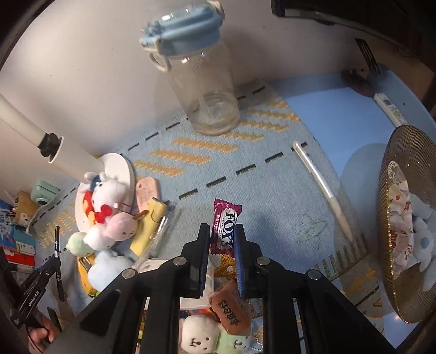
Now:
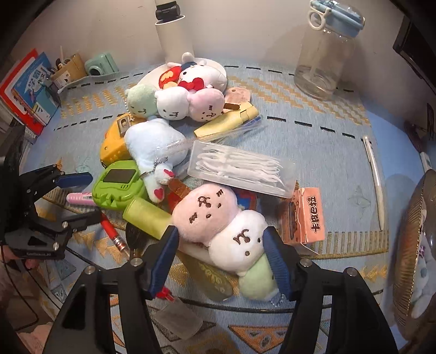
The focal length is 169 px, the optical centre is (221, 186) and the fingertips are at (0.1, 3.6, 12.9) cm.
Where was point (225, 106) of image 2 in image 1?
[137, 216]
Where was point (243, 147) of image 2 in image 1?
[171, 243]
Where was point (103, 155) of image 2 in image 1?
[87, 290]
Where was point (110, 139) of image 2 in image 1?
[83, 277]
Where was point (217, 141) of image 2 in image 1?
[149, 249]
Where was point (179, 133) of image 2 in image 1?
[120, 258]
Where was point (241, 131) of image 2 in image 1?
[163, 230]
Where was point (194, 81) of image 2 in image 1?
[102, 209]
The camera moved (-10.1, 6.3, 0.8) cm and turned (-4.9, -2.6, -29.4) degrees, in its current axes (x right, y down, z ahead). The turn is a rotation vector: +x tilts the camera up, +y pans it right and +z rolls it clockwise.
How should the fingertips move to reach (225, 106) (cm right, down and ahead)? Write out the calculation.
Same point in image 1: (137, 216)
Lens distortion: too large to triangulate
Depth by eye ≈ 18.0 cm
Right of the camera ≈ 0.5 cm
Down from the camera ≈ -9.2 cm
Offset = (right, down, depth) - fingertips = (0.5, -9.2, 18.0) - (0.1, 3.6, 12.9) = (0.4, -12.8, 5.1) cm
If I closed now, would that point be between the fingertips? no
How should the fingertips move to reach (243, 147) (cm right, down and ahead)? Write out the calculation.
Same point in image 1: (171, 243)
Lens distortion: too large to triangulate
Depth by eye ≈ 18.9 cm
Right of the camera ≈ 2.6 cm
Down from the camera ≈ -4.5 cm
Offset = (right, down, depth) - fingertips = (2.6, -4.5, 18.9) - (0.1, 3.6, 12.9) = (2.5, -8.1, 6.0) cm
If I closed now, would that point be between the fingertips? no
